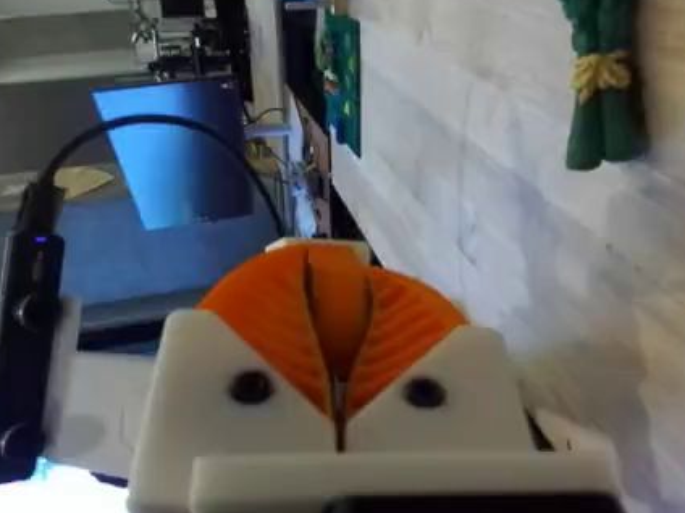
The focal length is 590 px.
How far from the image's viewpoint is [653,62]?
0.849 ft

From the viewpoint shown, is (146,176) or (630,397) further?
(146,176)

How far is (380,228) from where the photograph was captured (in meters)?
0.74

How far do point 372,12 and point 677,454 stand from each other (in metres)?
0.54

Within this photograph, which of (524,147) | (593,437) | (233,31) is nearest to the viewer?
(593,437)

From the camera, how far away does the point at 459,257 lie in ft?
1.63

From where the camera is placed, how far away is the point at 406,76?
57.3cm

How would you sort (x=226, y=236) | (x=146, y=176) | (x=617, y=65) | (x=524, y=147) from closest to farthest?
1. (x=617, y=65)
2. (x=524, y=147)
3. (x=146, y=176)
4. (x=226, y=236)

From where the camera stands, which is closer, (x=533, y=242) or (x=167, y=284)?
(x=533, y=242)

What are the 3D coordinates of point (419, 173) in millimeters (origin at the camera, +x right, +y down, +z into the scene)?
(74, -81, 570)

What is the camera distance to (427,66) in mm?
516

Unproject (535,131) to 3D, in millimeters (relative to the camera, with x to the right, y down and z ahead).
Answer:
(117, -76, 358)

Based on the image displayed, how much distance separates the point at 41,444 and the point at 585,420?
301mm

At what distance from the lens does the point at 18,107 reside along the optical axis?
16.717ft

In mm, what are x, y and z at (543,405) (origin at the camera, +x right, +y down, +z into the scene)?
(131, 98, 393)

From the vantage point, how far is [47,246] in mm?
327

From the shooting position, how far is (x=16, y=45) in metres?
5.65

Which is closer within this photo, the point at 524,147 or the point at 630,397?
the point at 630,397

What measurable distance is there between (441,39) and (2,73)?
642.3 centimetres

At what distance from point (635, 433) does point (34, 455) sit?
1.012 feet

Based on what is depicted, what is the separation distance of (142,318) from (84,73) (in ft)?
10.58

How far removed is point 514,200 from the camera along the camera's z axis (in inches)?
15.51

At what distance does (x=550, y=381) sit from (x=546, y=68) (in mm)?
192
